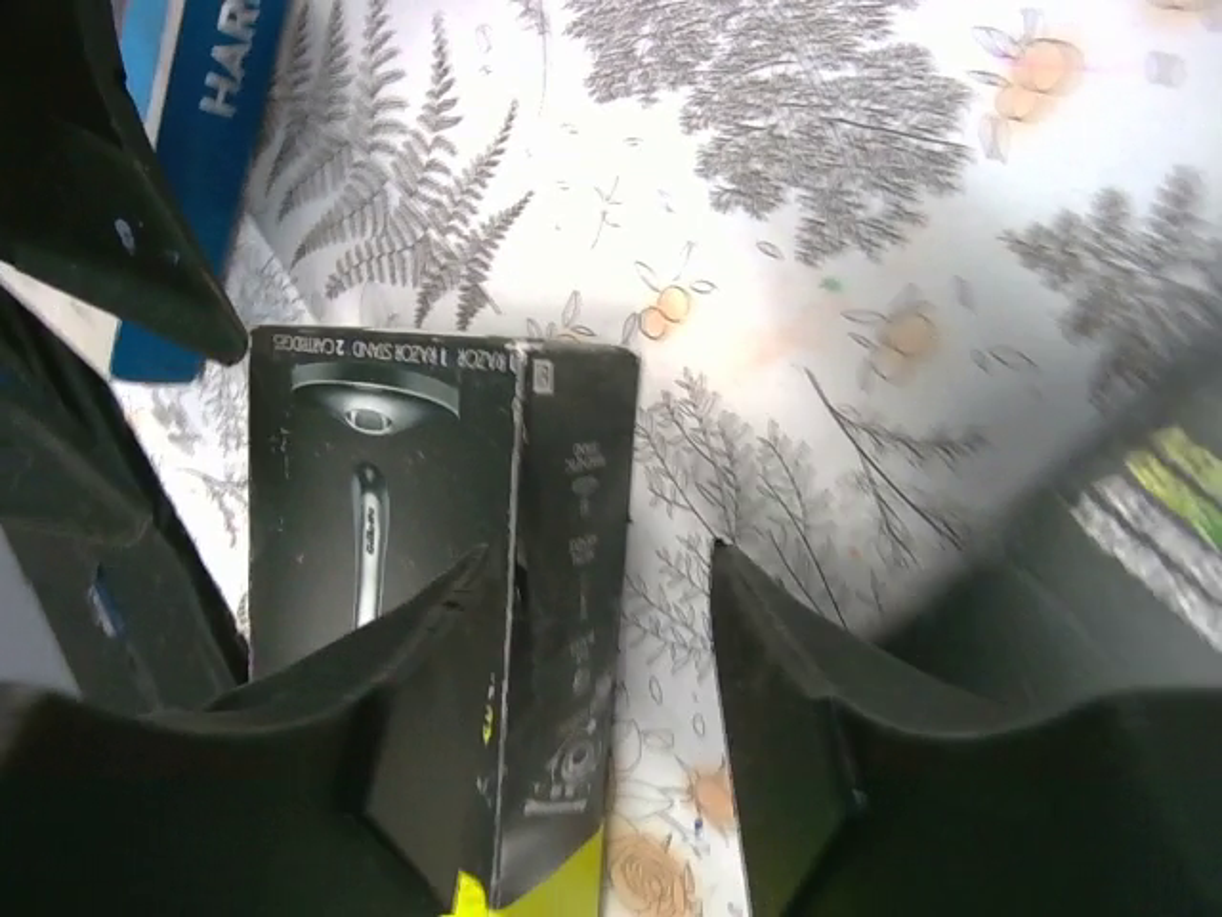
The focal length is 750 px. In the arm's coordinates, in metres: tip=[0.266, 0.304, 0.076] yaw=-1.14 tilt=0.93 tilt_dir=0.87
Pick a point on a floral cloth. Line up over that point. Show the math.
Floral cloth: at (892, 237)
Spot straight below the gripper: (717, 527)
Error right in the picture ≈ 0.044 m
Error up in the picture ≈ 0.071 m
Picture right, in the arm's axes = (cos(yaw), sin(yaw)) = (cos(-1.14), sin(-1.14)) = (0.418, -0.909)
Picture up, in the arm's axes = (-sin(yaw), cos(yaw)) = (0.909, 0.418)
Move = error right × picture right + error up × picture up = 0.044 × (0.418, -0.909) + 0.071 × (0.909, 0.418) = (0.083, -0.010) m
New position = tip + move = (0.266, 0.304) + (0.083, -0.010) = (0.349, 0.294) m
Distance to move = √(0.083² + (-0.010)²) = 0.084 m
Lined up before the move (within 0.02 m)? 0.084 ≥ 0.02, so no
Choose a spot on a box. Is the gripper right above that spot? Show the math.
Box: at (405, 449)
Spot straight below the gripper: (717, 527)
Error right in the picture ≈ -0.060 m
Error up in the picture ≈ 0.021 m
Picture right, in the arm's axes = (cos(yaw), sin(yaw)) = (cos(-1.14), sin(-1.14)) = (0.418, -0.909)
Picture up, in the arm's axes = (-sin(yaw), cos(yaw)) = (0.909, 0.418)
Move = error right × picture right + error up × picture up = -0.060 × (0.418, -0.909) + 0.021 × (0.909, 0.418) = (-0.006, 0.063) m
New position = tip + move = (0.266, 0.304) + (-0.006, 0.063) = (0.260, 0.367) m
Distance to move = √((-0.006)² + 0.063²) = 0.063 m
Lined up (within 0.02 m)? 0.063 ≥ 0.02, so no
